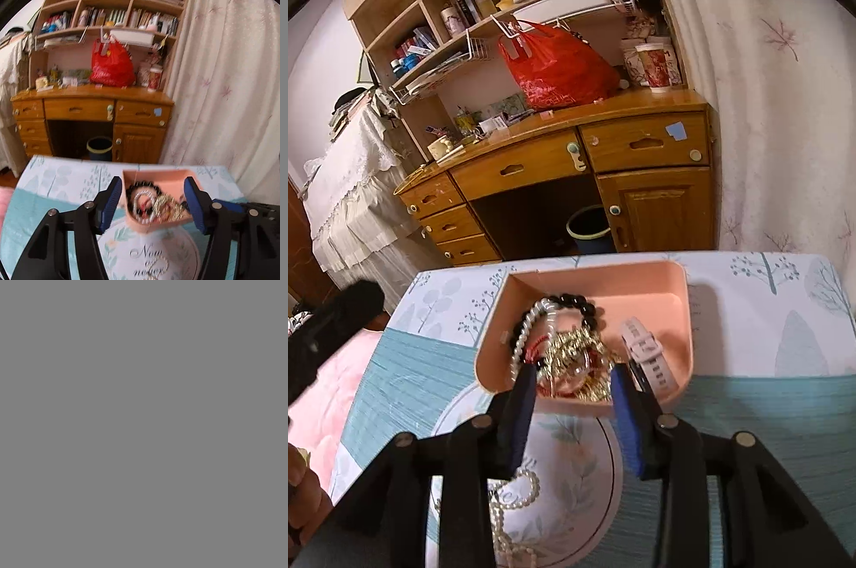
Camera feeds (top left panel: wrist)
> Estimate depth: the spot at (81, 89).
Around 29.7 inches.
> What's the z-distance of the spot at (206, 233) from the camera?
Around 2.3 inches.
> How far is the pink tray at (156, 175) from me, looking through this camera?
Around 11.9 inches.
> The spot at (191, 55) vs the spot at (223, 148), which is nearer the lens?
The spot at (223, 148).
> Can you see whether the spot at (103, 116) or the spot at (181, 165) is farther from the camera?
The spot at (103, 116).
